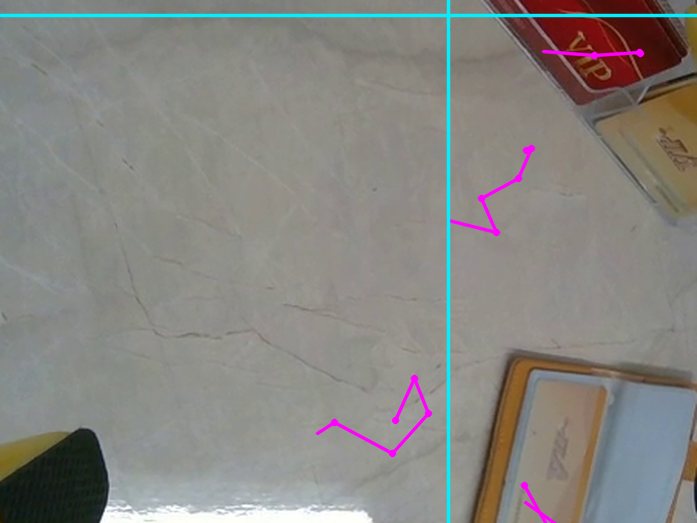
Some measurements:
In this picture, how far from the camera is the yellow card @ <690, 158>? 29.7 centimetres.
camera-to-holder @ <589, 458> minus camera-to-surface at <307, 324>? 7.3 centimetres.
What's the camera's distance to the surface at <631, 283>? 33.4 centimetres.
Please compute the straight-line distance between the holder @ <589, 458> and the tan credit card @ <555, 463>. 2.5 centimetres.
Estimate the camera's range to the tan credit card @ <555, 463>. 31.2 centimetres.
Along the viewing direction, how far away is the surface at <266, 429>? 24.8 centimetres.
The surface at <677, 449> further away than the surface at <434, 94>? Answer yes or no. Yes.
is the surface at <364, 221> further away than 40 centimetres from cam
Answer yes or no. No.
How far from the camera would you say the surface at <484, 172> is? 27.9 centimetres.
